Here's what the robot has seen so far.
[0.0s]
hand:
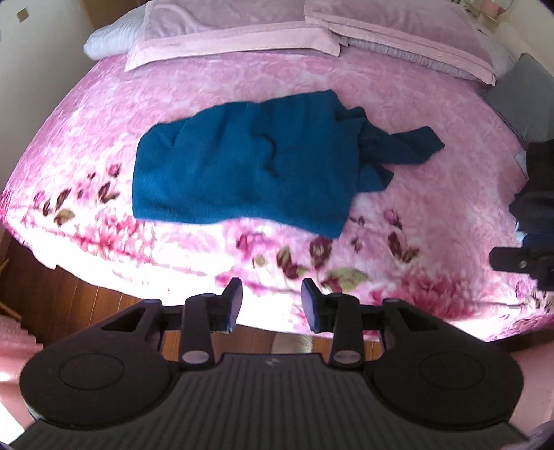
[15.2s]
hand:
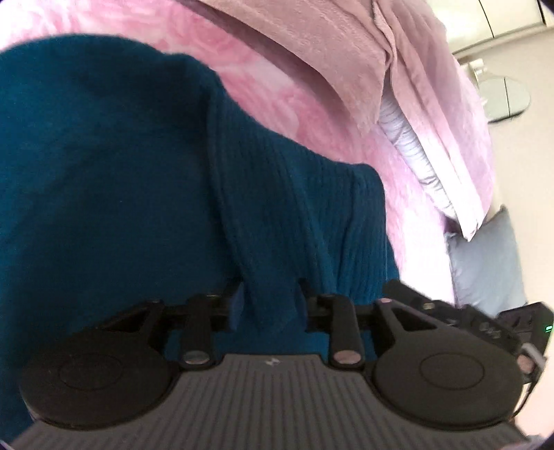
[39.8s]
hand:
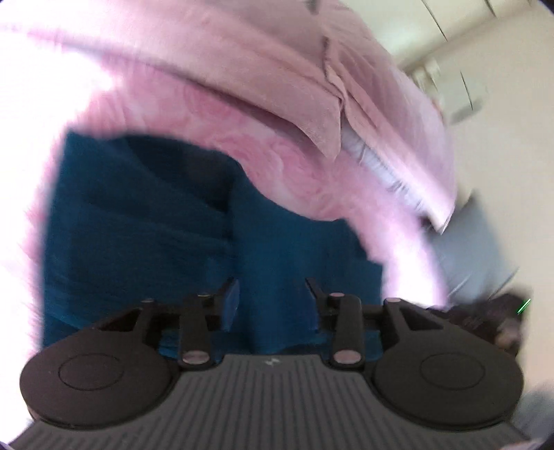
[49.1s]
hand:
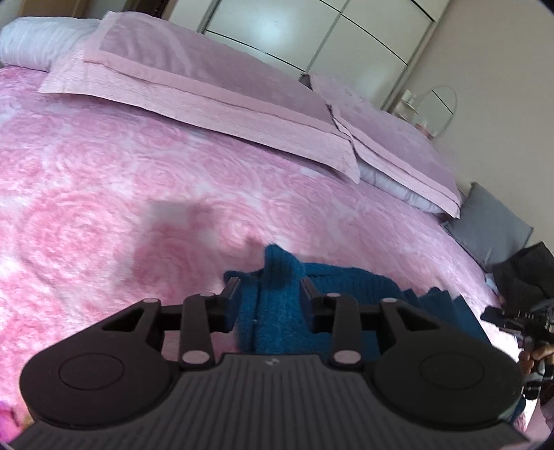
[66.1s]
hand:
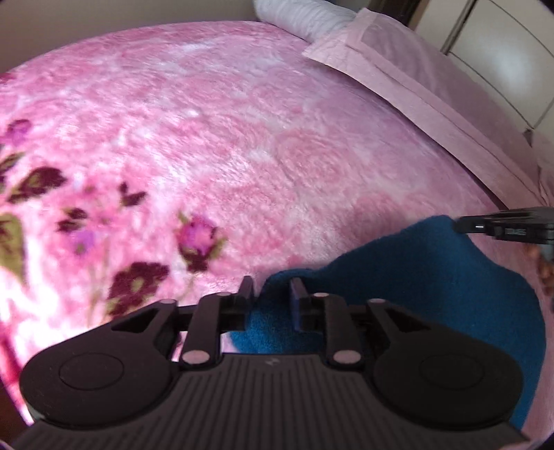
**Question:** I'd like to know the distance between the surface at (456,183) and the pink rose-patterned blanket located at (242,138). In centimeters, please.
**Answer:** approx. 42.5 cm

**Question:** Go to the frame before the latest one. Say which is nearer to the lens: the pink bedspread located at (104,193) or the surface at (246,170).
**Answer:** the pink bedspread located at (104,193)

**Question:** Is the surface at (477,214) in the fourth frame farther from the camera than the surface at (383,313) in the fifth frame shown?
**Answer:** yes

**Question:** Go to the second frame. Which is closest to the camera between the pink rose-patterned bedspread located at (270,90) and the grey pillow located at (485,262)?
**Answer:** the pink rose-patterned bedspread

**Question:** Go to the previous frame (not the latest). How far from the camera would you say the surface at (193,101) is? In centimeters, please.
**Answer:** approx. 42.3 cm

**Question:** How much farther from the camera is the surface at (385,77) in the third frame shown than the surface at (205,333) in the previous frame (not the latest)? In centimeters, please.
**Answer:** 34.5 cm

